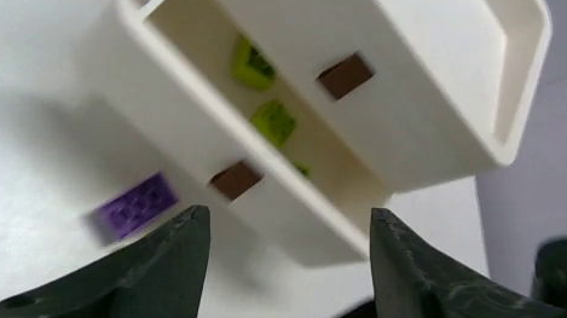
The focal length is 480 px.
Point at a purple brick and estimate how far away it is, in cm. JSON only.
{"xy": [125, 214], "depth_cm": 37.7}
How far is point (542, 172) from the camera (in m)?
0.85
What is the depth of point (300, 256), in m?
0.40
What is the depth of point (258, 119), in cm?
39.4
